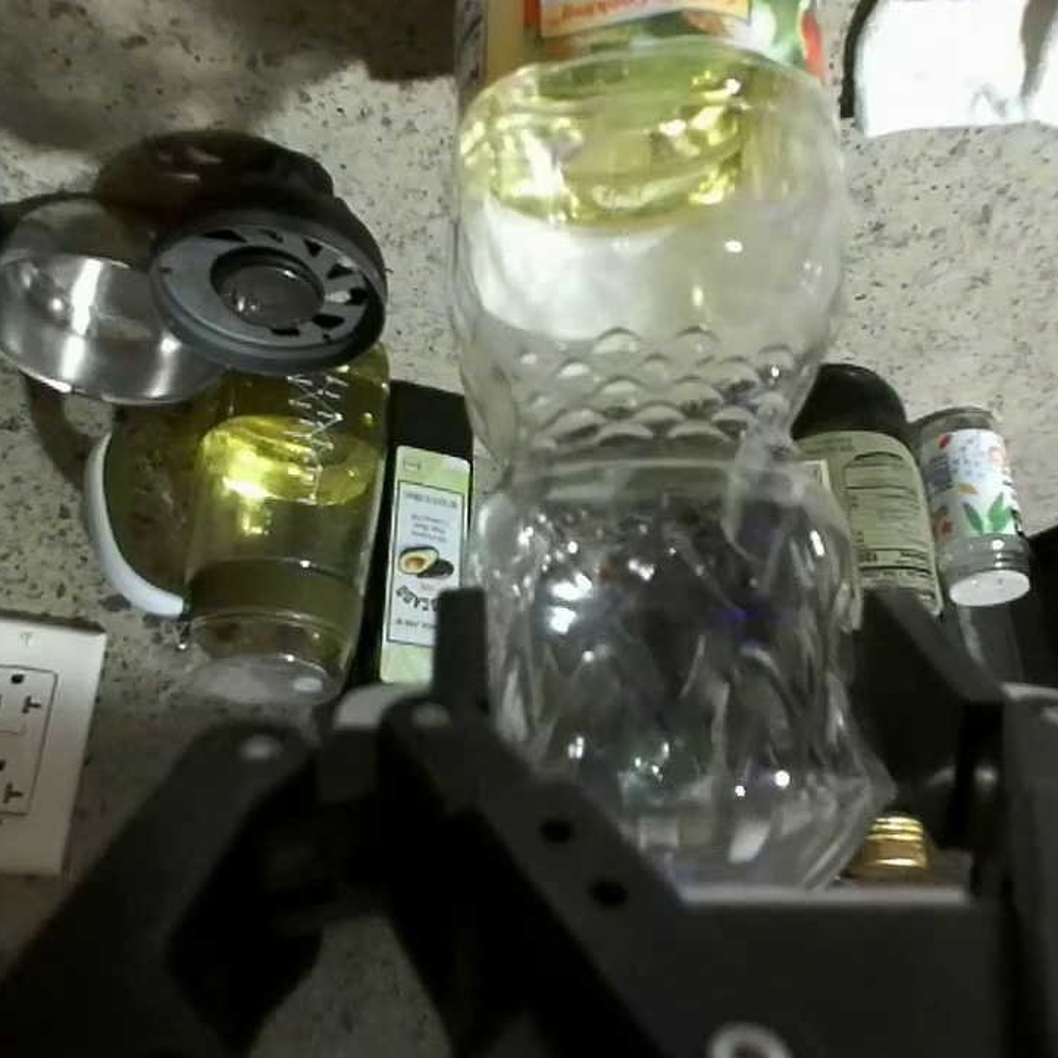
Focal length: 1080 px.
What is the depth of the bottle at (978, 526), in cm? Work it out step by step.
Actual size ≈ 11.2 cm
Endpoints: (957, 408), (992, 605)
Size in the image = √((992 - 957)² + (605 - 408)²) = 200 px
Depth = focal length · actual size / size in the image = 1080 · 11.2 / 200 = 60.5 cm
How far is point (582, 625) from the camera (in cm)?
18.3
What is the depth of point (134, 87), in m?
0.416
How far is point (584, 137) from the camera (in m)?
0.215
